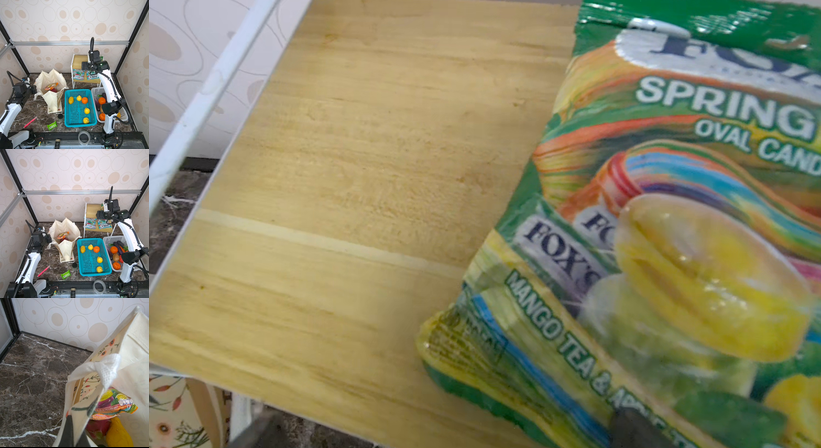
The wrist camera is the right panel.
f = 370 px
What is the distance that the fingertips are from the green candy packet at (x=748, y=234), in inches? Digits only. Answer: 3.5
